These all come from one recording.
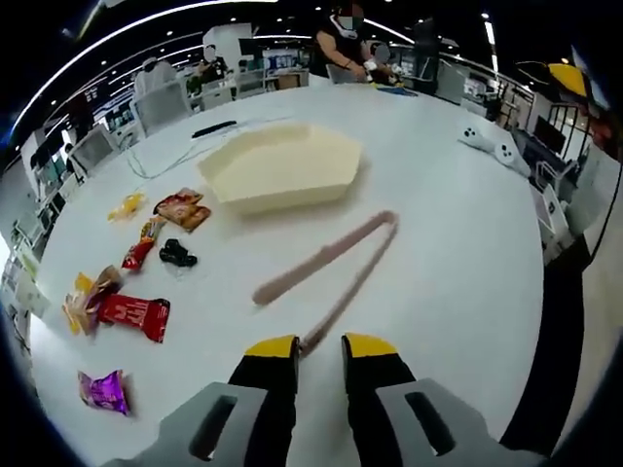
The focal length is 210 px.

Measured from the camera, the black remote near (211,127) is 41.4 cm away.
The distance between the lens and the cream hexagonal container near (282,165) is 26.2 cm.
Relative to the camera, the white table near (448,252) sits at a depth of 16.6 cm.
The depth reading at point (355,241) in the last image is 17.6 cm.
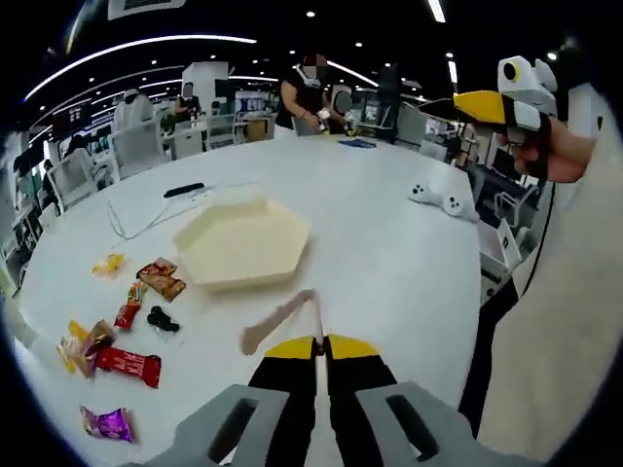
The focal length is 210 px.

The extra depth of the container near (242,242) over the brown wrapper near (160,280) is 9.8 cm.
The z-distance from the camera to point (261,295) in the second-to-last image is 14.2 cm.
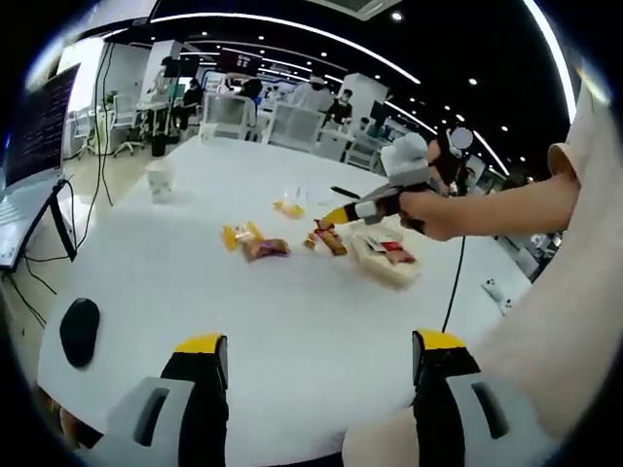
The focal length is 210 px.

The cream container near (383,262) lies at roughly 45.4 cm from the camera.
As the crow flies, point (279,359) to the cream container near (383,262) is 31.8 cm.
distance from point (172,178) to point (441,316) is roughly 69.6 cm
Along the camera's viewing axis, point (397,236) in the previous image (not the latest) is 38.3 cm out.
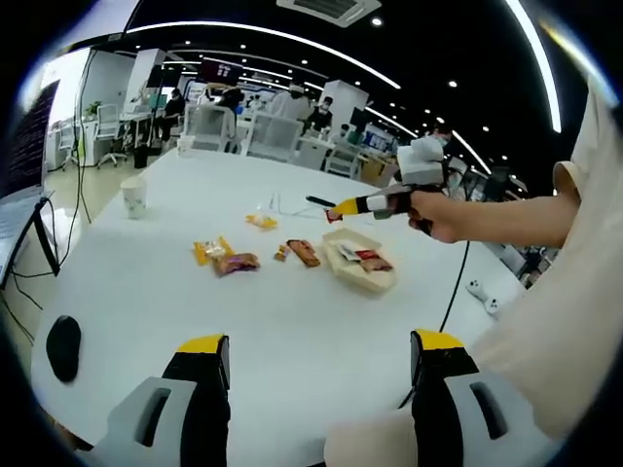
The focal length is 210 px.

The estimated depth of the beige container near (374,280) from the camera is 45.3 cm.
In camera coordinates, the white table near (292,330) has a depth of 29.3 cm.
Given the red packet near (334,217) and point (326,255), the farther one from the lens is point (326,255).
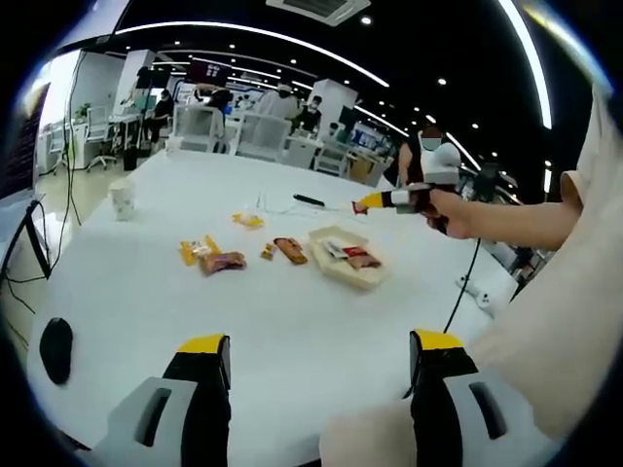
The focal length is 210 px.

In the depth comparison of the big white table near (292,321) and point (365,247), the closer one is the big white table near (292,321).
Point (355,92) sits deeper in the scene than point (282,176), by 395.6 cm.
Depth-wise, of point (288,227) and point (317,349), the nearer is point (317,349).
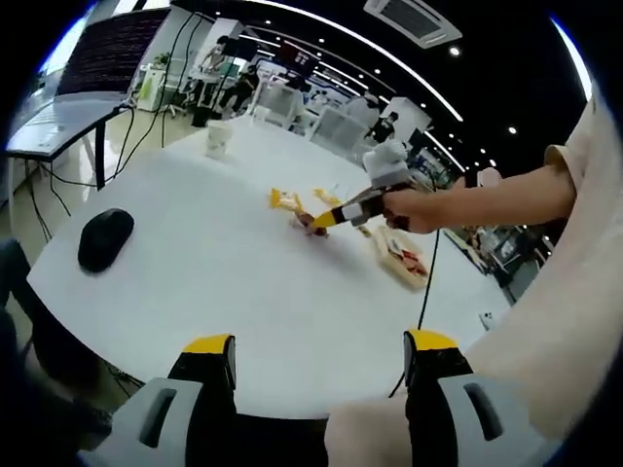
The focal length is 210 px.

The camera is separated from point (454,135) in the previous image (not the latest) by 435.0 cm.
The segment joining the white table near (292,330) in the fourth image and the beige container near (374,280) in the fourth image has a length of 23.9 cm.
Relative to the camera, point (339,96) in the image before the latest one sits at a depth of 487.4 cm.
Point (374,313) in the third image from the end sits 37.6 cm from the camera.
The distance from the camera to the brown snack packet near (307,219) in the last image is 39.5 cm.
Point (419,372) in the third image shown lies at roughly 7.4 cm from the camera.
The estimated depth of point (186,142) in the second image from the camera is 209.6 cm.
